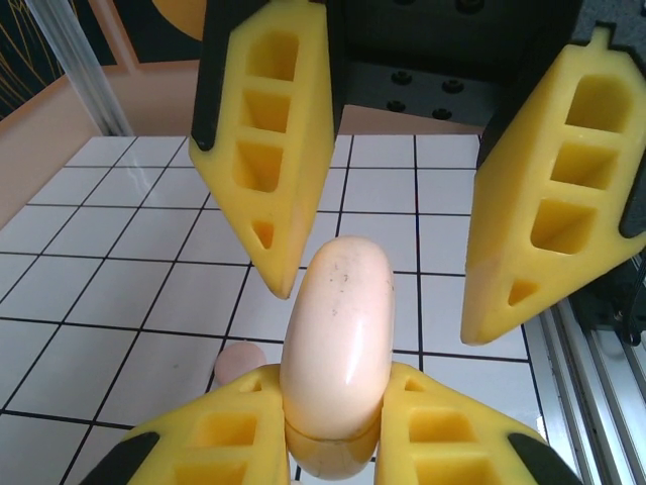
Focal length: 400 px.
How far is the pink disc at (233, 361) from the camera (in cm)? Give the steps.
Physical span: about 4.6 cm
Edge pixels: (214, 371), (259, 348)
Apparent span = sqrt((259 - 214)^2 + (371 - 348)^2) = 51 px
Depth = focal length * physical span / apparent span = 400 * 4.6 / 51 = 36.1 cm
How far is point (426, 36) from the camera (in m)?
0.111
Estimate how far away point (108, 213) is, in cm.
58.5
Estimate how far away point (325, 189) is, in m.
0.574
